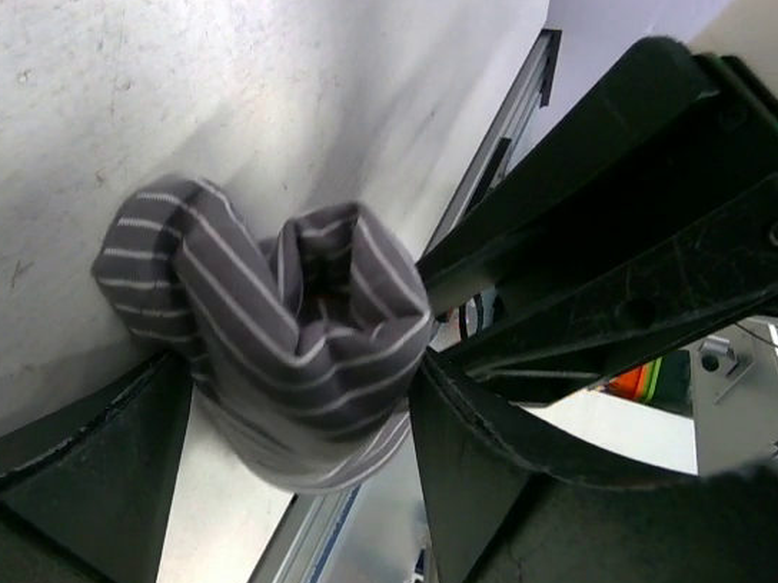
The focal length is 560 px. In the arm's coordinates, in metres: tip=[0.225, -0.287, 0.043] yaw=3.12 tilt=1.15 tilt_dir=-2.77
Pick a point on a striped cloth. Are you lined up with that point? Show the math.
Striped cloth: at (299, 329)
Where the gripper would land if it went straight down: (205, 324)
Error right in the picture ≈ -0.020 m (measured parallel to the ground, though from here the point appears right of the landing spot)
Error up in the picture ≈ 0.024 m
Picture right, in the arm's axes = (cos(yaw), sin(yaw)) = (cos(3.12), sin(3.12)) = (-1.000, 0.022)
Picture up, in the arm's axes = (-sin(yaw), cos(yaw)) = (-0.022, -1.000)
Move = error right × picture right + error up × picture up = -0.020 × (-1.000, 0.022) + 0.024 × (-0.022, -1.000) = (0.019, -0.024) m
New position = tip + move = (0.225, -0.287) + (0.019, -0.024) = (0.244, -0.311) m
Distance to move = √(0.019² + (-0.024)²) = 0.031 m
Lined up (within 0.02 m)? 0.031 ≥ 0.02, so no
